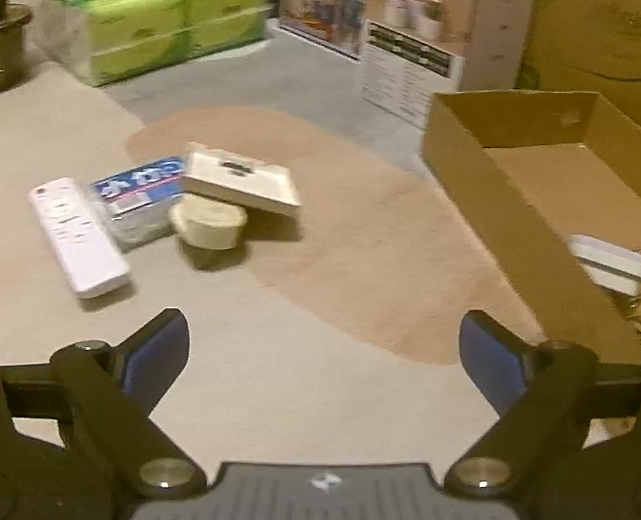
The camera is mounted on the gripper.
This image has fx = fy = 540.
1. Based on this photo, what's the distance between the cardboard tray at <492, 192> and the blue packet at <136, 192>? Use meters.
0.261 meters
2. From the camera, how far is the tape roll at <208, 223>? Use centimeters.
34.6 centimeters
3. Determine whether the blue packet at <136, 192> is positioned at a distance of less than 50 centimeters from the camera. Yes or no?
yes
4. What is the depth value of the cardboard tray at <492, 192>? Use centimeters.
38.5 centimeters
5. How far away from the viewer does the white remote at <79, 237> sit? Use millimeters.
351 millimeters
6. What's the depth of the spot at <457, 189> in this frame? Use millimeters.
437 millimeters
